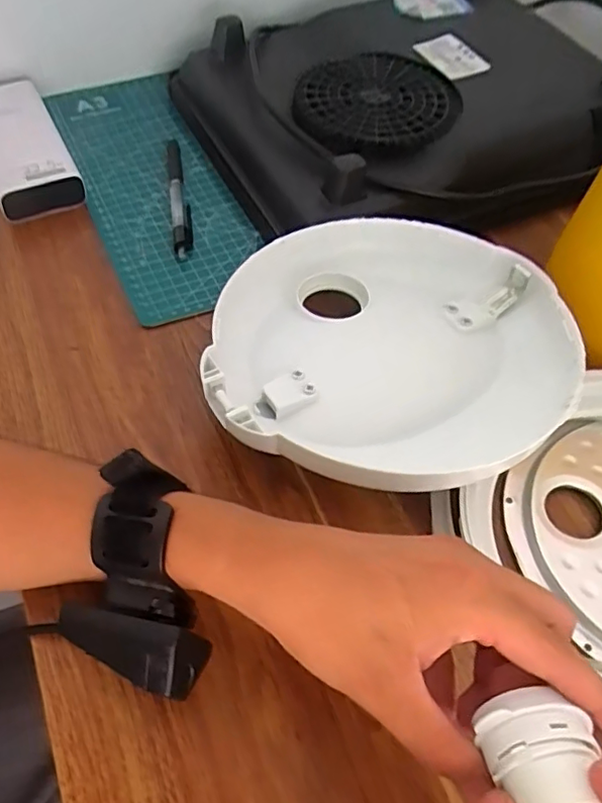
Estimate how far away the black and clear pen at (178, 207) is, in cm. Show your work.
Edges: (175, 139), (184, 259)
Physical span parallel to the image plane ≈ 9.5 cm
Span in pixels = √((184 − 175)² + (259 − 139)²) = 120 px
Focal length ≈ 580 px
Depth = focal length × physical span ÷ span in pixels = 580 × 9.5 ÷ 120 = 45.9 cm
